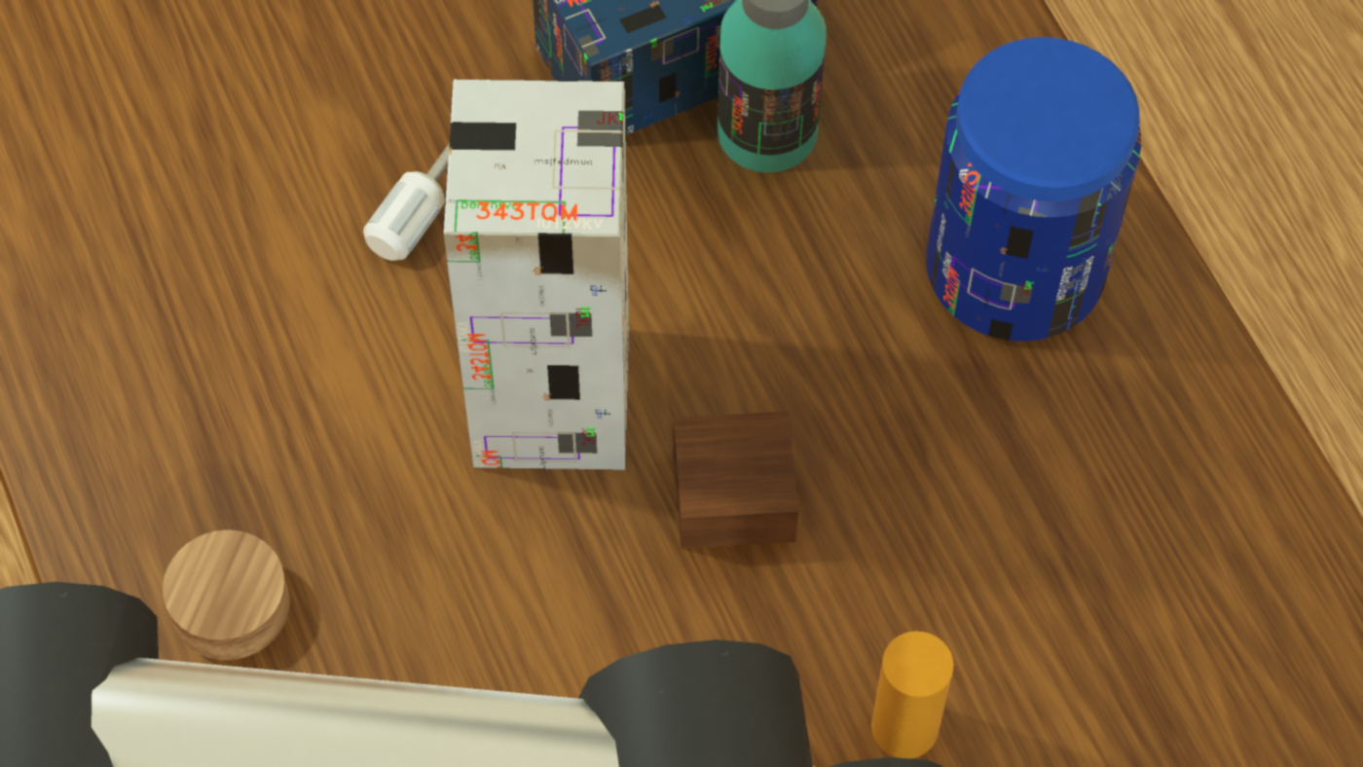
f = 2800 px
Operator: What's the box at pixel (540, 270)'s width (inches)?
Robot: About 3 inches across.
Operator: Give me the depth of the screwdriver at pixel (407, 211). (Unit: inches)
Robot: That's 51 inches.
